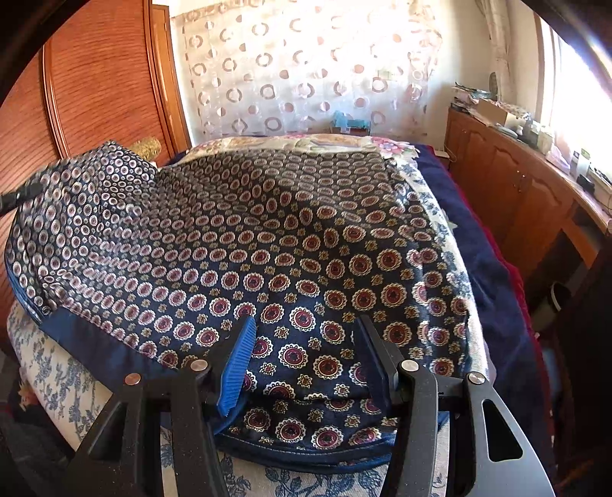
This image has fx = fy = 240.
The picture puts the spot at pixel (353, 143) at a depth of 1200mm.
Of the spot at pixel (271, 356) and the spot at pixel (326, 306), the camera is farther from the spot at pixel (326, 306).
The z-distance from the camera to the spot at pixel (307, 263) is 241mm.
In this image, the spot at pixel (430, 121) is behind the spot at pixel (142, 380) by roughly 1487mm.
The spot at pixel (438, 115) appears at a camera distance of 1499mm.
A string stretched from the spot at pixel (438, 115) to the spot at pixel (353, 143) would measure 1058mm.
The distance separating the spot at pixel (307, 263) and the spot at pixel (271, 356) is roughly 98mm.
